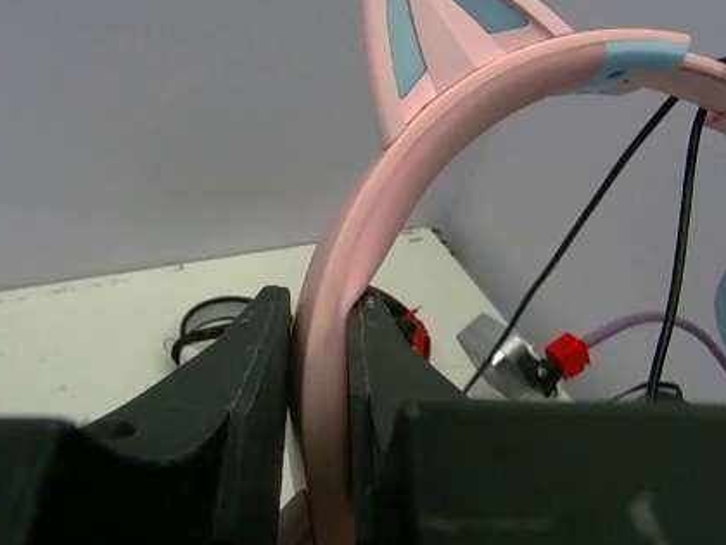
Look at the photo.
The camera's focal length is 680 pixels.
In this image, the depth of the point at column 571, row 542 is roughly 3.2 cm.
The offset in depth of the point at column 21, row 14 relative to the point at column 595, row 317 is -37.2 cm.
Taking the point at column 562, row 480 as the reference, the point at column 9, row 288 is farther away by 77.6 cm.
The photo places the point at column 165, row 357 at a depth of 81.0 cm.
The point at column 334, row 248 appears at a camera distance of 12.6 cm.
